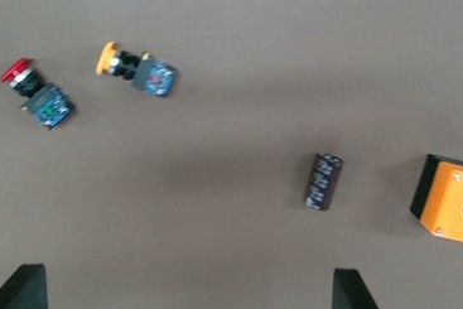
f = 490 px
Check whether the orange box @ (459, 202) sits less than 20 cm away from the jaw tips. no
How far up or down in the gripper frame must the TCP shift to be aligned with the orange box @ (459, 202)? 8.9 cm down
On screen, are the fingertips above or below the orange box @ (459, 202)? below
